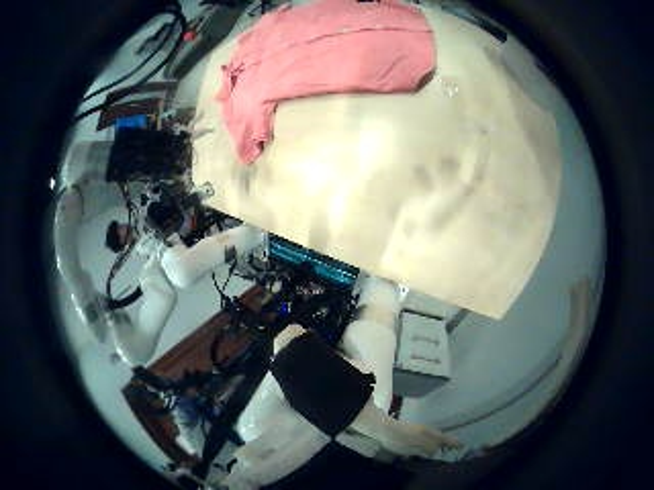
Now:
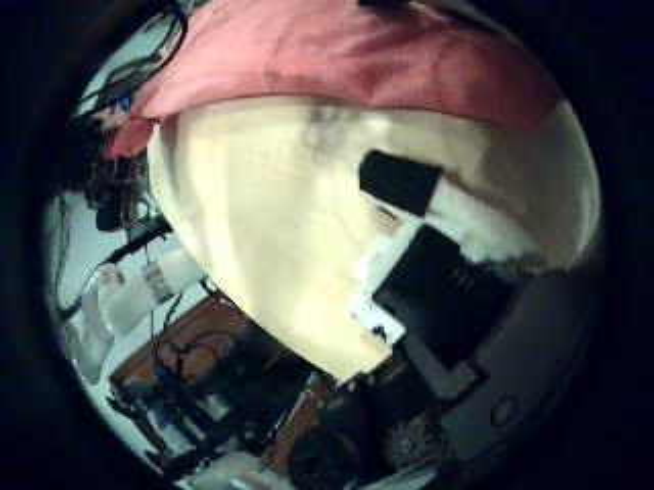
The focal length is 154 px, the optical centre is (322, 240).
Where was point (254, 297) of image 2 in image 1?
[317, 221]
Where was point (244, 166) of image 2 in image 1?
[322, 159]
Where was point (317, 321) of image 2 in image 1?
[351, 214]
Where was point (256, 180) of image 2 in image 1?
[328, 163]
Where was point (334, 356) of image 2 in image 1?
[360, 239]
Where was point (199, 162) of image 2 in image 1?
[291, 159]
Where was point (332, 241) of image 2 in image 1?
[354, 175]
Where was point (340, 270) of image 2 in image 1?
[357, 184]
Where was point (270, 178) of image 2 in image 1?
[333, 161]
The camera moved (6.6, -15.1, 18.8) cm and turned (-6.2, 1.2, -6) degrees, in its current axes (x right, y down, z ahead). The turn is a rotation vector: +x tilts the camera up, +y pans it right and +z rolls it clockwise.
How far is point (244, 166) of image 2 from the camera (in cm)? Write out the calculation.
In image 1: (322, 159)
Lens distortion: too large to triangulate
Depth ≈ 8.9 cm
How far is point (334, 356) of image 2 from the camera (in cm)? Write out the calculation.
In image 1: (360, 239)
Lens distortion: too large to triangulate
Depth ≈ 13.8 cm
